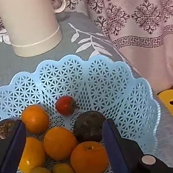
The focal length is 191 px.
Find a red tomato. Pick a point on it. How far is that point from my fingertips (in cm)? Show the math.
Where the fingertips would meet: at (65, 127), depth ≈ 12.9 cm
Red tomato: at (65, 105), depth ≈ 25.3 cm
Ahead = object depth − fingertip depth = 25.3 − 12.9 = 12.4 cm
Right of the fingertips ≈ 0.1 cm
Down from the fingertips ≈ 0.5 cm
Distance = √(ahead² + right² + down²) = √(12.4² + 0.1² + 0.5²) = 12.4 cm
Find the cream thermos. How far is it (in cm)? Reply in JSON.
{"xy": [24, 4], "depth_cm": 36.1}
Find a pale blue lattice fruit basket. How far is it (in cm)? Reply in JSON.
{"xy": [116, 81], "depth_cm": 24.3}
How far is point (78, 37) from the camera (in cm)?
41.7
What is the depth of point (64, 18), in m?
0.525
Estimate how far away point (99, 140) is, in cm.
20.7
